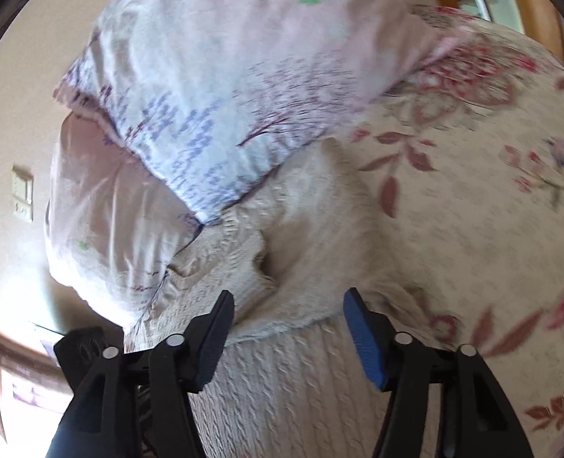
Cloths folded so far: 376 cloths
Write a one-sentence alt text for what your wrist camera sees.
Black gripper fingers above a bed with floral pillows, a patterned sheet and a crumpled beige cloth.

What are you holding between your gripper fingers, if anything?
Nothing, the gripper is open

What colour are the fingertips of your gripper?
Blue

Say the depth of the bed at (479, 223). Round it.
11cm

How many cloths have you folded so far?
376 cloths

